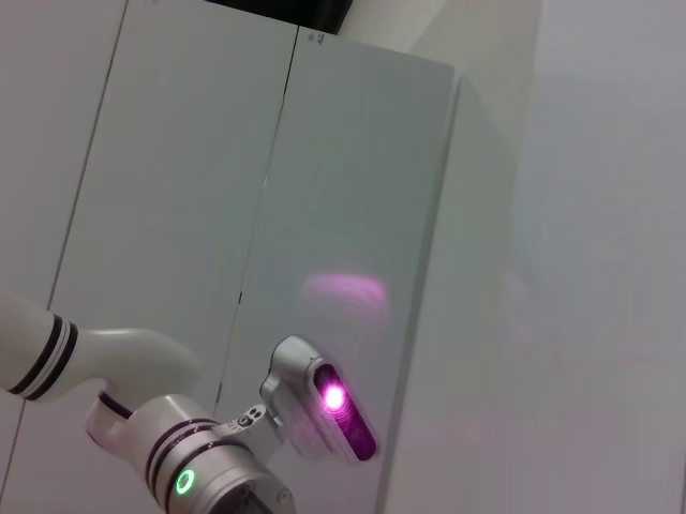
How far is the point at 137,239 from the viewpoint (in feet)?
4.182

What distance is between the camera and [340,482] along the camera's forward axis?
4.170 ft

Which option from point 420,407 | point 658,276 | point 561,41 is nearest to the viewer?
point 658,276

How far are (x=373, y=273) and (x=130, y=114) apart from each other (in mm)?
577

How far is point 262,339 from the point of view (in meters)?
1.286

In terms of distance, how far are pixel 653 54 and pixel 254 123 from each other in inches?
32.88

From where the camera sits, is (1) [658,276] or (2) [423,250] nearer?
(1) [658,276]

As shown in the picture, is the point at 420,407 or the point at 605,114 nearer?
the point at 605,114

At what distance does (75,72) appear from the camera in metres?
1.285

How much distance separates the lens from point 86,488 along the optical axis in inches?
49.14

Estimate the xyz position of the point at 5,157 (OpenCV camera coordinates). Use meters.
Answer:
(-0.663, -0.195, 1.262)

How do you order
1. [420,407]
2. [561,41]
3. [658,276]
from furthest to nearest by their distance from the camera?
[420,407], [561,41], [658,276]

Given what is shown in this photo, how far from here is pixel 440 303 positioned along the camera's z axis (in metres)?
1.114

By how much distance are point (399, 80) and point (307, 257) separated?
1.338 ft

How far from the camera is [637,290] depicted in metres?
0.599

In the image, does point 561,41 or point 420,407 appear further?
point 420,407

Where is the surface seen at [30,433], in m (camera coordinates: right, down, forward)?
(-0.609, 0.333, 1.249)

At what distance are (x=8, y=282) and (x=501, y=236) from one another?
2.991 feet

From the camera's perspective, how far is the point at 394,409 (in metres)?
1.273

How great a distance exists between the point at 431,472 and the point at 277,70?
2.711ft

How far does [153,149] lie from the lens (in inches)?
50.84

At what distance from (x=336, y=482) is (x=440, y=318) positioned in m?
0.416

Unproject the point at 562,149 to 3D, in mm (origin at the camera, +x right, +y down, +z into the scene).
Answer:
(254, -131, 783)
